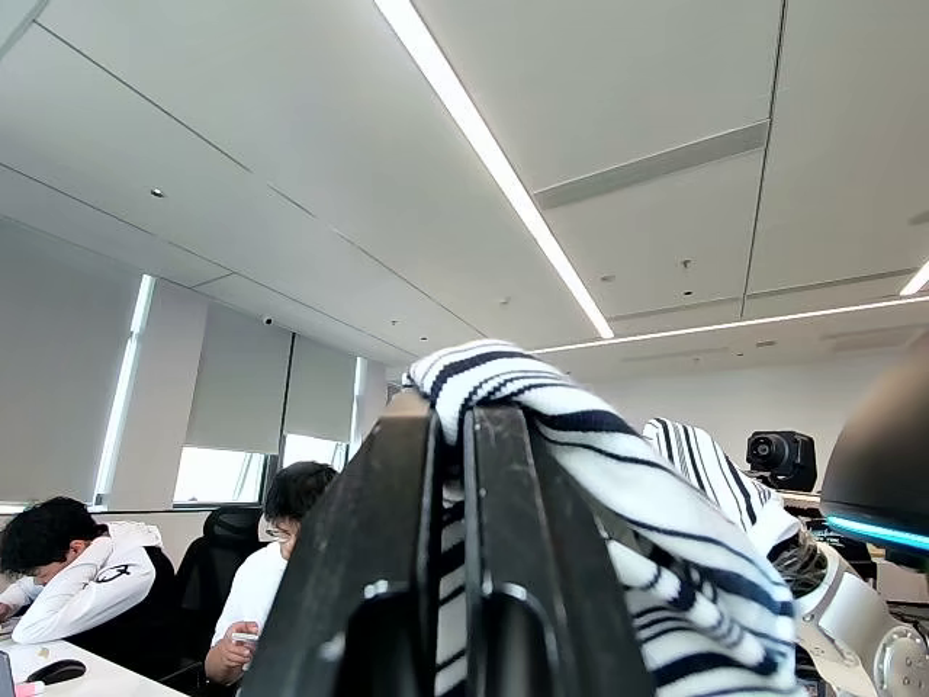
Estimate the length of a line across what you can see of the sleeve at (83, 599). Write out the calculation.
Physical size ≈ 17.8 cm
Edges: (60, 573), (103, 622)
Apparent size = √((103 − 60)² + (622 − 573)²) = 65 px
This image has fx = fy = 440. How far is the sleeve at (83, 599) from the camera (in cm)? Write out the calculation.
Depth = focal length × physical size ÷ apparent size = 440 × 17.8 ÷ 65 = 120.5 cm
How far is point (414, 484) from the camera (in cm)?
6.4
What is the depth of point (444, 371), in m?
0.089
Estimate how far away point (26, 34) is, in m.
1.383
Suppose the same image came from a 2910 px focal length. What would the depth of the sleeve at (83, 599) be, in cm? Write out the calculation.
Depth = focal length × physical size ÷ apparent size = 2910 × 17.8 ÷ 65 = 796.9 cm
